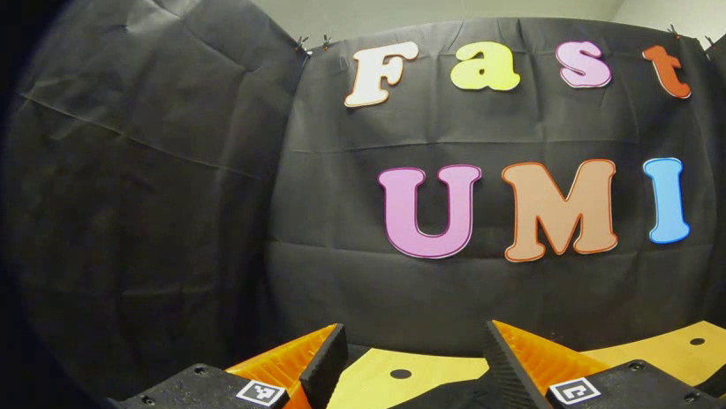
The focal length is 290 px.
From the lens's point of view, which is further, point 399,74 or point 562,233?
point 399,74

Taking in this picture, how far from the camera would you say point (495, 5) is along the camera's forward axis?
4.725 ft

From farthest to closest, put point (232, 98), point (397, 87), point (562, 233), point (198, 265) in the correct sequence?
point (397, 87)
point (232, 98)
point (198, 265)
point (562, 233)

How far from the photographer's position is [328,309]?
835 mm

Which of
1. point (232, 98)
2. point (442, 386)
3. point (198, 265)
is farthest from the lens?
point (232, 98)

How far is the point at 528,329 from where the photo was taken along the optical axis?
0.580 metres

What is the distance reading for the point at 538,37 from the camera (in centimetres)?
67.3

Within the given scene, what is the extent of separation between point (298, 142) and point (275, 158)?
117 mm

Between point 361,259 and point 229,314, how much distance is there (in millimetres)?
477

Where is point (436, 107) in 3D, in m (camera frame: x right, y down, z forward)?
(0.227, -0.353, 0.820)

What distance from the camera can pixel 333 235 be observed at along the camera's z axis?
0.887 metres

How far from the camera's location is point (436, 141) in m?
0.794

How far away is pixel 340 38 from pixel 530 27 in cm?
89.3

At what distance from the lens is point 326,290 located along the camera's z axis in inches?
33.63

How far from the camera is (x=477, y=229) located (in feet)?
2.256

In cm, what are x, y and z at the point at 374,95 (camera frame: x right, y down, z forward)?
(2.8, -44.8, 95.3)

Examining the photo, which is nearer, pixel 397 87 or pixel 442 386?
pixel 442 386

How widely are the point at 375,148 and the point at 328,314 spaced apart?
62.6 cm

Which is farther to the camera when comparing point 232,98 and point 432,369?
point 232,98

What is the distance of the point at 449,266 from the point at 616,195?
51.7 centimetres

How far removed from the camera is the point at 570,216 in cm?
57.0

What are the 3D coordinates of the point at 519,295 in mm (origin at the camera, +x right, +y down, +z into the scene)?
(392, 278, 608)

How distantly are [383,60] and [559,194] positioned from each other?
857mm
